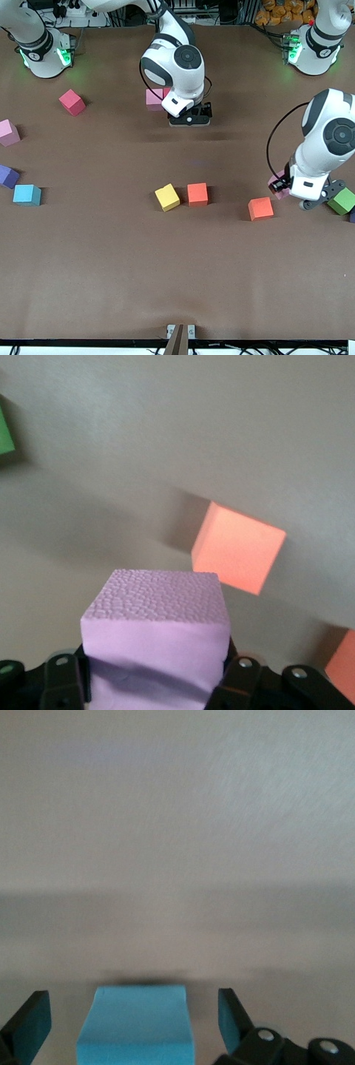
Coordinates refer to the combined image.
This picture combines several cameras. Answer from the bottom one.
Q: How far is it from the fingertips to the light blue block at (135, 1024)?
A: 1.7 cm
